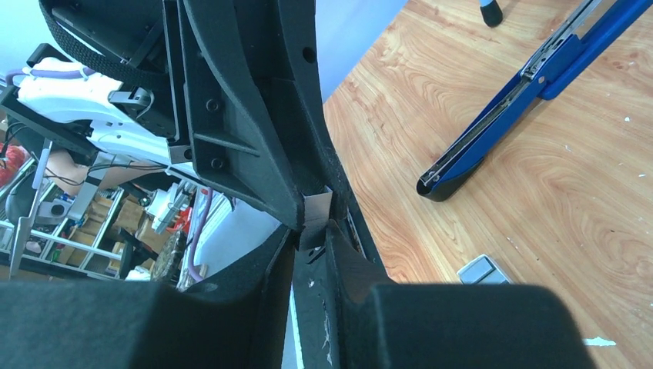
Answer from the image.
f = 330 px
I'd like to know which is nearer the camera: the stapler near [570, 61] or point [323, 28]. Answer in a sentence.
The nearer to the camera, of the stapler near [570, 61] and point [323, 28], is the stapler near [570, 61].
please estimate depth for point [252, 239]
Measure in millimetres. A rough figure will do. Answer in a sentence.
Along the camera's viewing axis, point [252, 239] is 658 mm out.
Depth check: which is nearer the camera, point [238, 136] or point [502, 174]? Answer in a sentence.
Between point [238, 136] and point [502, 174], the lens is nearest to point [238, 136].
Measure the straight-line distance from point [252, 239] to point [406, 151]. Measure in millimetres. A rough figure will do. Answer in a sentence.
The Euclidean distance from point [252, 239] to point [406, 151] measures 376 mm.
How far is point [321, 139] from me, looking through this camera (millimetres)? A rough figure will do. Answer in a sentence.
From where the picture was taken, point [321, 139] is about 140 mm away.
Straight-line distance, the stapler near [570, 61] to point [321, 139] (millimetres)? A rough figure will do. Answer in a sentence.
The distance of the stapler near [570, 61] from point [321, 139] is about 269 mm.
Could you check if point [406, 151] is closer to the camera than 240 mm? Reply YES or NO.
NO
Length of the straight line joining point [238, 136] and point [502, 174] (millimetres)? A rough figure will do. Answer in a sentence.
Point [238, 136] and point [502, 174] are 250 mm apart.
